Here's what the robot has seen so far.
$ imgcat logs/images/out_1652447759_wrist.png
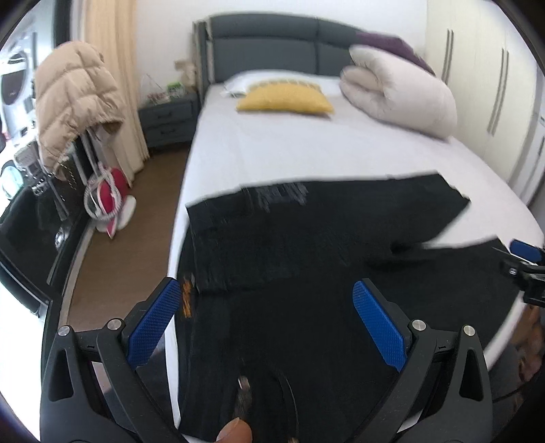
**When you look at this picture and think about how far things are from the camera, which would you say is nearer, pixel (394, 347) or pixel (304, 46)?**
pixel (394, 347)

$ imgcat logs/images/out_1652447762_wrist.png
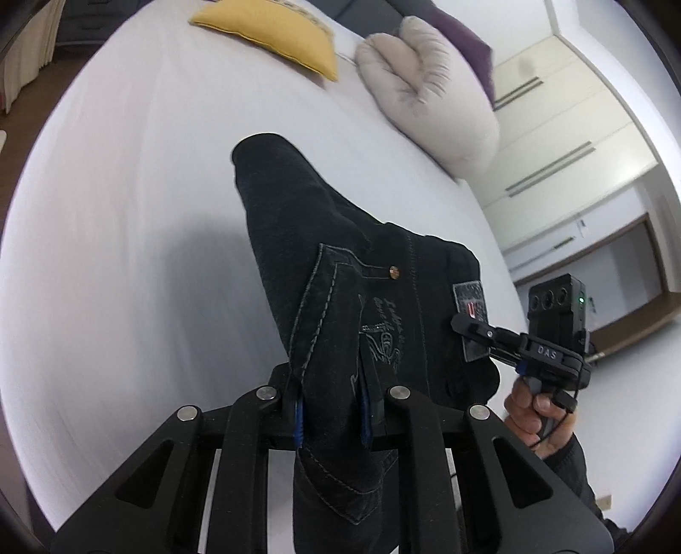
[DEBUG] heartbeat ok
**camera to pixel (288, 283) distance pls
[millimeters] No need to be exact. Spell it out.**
ninety millimetres

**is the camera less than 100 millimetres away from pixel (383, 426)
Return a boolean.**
true

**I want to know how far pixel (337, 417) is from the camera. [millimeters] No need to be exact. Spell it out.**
seventy-seven millimetres

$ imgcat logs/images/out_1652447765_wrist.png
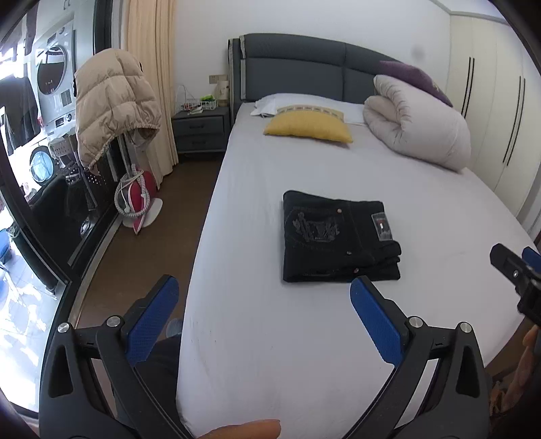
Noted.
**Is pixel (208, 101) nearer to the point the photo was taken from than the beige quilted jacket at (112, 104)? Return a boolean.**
false

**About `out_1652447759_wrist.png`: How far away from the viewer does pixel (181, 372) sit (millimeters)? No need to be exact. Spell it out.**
one hundred eighty-seven millimetres

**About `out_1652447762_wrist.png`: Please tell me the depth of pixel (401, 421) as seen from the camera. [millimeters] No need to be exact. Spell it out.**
sixty-seven millimetres

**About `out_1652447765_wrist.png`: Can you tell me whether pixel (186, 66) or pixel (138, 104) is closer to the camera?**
pixel (138, 104)

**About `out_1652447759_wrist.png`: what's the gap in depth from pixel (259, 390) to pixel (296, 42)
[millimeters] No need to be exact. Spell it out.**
one thousand sixty-five millimetres

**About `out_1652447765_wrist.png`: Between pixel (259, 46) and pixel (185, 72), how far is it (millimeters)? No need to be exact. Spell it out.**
seven hundred ten millimetres

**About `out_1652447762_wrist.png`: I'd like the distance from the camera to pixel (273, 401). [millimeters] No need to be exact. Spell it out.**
seventy millimetres

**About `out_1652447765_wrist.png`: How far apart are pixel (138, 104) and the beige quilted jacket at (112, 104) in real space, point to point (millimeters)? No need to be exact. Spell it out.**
two hundred three millimetres

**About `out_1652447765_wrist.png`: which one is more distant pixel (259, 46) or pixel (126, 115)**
pixel (259, 46)

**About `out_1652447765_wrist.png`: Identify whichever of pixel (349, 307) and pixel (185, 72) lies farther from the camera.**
pixel (185, 72)

